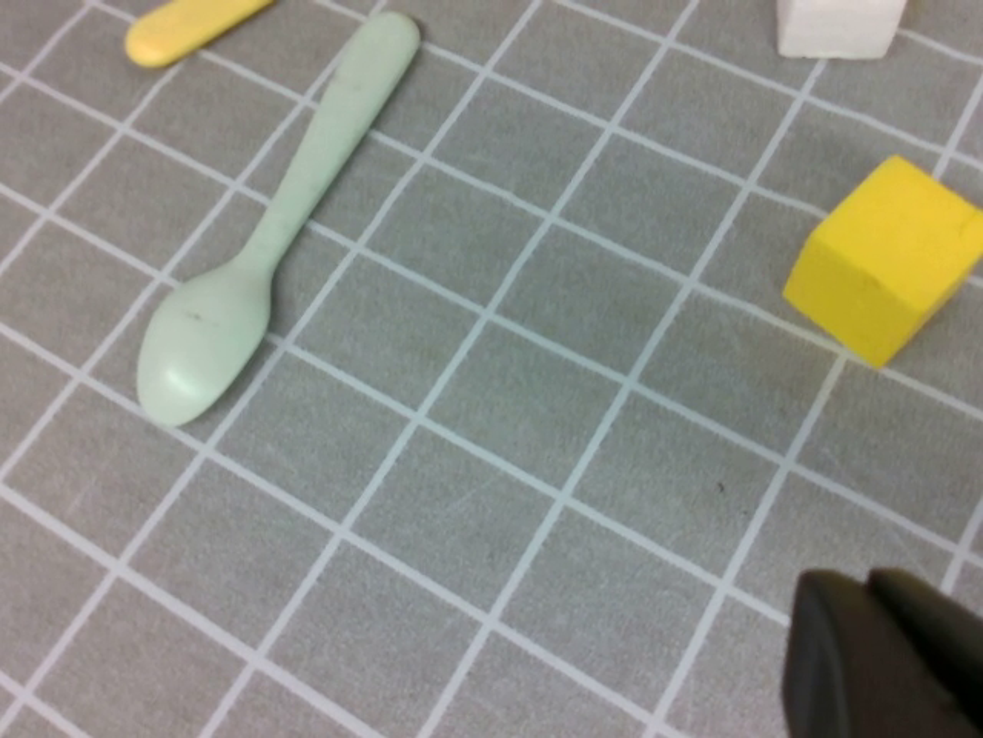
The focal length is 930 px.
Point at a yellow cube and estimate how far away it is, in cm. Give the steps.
Pixel: (899, 259)
Edge pixels: (831, 212), (943, 303)
Span in the image = √((943 - 831)² + (303 - 212)²) = 144 px
Physical span ≈ 3.7 cm
Depth = focal length × physical span / span in the image = 930 × 3.7 / 144 = 23.9 cm
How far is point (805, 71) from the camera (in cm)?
31.2
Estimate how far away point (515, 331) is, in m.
0.281
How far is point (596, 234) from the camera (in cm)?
29.2
